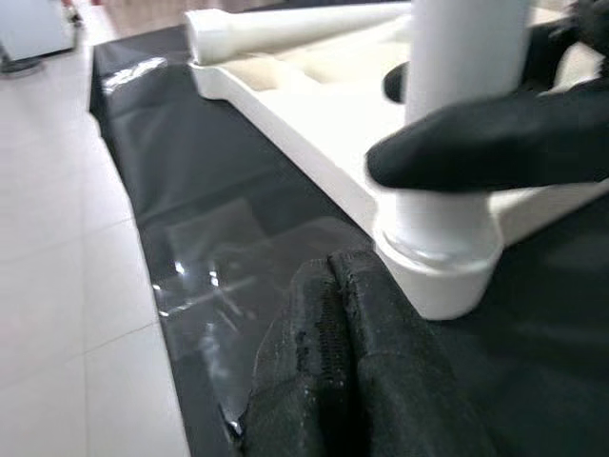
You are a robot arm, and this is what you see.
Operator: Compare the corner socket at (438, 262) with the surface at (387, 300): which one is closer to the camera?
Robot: surface at (387, 300)
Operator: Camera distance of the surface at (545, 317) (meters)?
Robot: 0.177
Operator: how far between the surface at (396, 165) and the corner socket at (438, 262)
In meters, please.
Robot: 0.054
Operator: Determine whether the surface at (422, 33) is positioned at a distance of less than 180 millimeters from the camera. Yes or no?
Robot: yes
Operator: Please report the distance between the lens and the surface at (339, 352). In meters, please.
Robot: 0.063
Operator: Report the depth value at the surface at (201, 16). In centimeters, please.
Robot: 36.6
